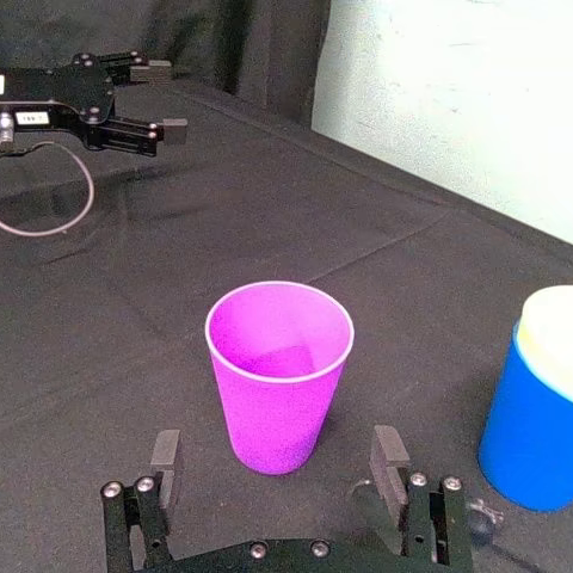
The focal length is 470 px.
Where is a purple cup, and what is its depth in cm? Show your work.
Location: (278, 334)
Endpoints: (234, 452), (298, 283)
Span in pixels = √((298 − 234)² + (452 − 283)²) = 181 px
Physical span ≈ 9.0 cm
Depth = focal length × physical span / span in pixels = 470 × 9.0 / 181 = 23.4 cm
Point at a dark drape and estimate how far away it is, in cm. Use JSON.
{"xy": [251, 48], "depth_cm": 84.4}
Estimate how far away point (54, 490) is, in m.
0.230
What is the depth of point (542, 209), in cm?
66.7
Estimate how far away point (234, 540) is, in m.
0.211
